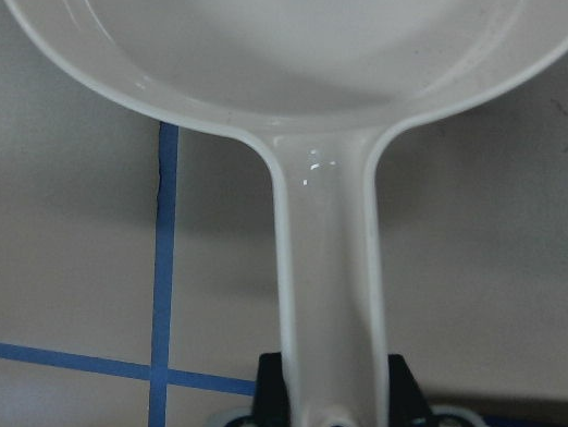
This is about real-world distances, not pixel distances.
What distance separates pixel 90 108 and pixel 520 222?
0.223 metres

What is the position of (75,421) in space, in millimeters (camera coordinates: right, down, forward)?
(-124, 123, 303)

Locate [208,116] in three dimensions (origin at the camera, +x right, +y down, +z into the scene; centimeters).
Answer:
(-2.5, -3.2, 16.8)

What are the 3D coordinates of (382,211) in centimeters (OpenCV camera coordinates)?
(5.0, -0.1, 25.5)

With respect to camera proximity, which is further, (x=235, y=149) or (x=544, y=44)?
(x=235, y=149)

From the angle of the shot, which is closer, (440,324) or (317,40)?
(317,40)

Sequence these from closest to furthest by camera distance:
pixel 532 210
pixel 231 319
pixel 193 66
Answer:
pixel 193 66
pixel 532 210
pixel 231 319

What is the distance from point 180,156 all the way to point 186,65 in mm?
73

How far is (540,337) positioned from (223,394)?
17.5 cm

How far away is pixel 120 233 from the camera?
0.892ft

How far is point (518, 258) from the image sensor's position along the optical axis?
0.254 m

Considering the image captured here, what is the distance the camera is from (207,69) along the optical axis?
0.635ft

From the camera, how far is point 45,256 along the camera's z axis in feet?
0.917

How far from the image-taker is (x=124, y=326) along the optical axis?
0.285m

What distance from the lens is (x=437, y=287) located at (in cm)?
26.2

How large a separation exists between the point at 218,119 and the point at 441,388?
0.199 m

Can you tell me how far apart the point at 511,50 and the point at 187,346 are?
0.217 metres

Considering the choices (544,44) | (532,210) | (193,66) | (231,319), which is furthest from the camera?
(231,319)

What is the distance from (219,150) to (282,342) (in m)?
0.135

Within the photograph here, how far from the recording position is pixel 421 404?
12.4cm

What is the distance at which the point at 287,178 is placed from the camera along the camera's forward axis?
149 mm

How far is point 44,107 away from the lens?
259mm
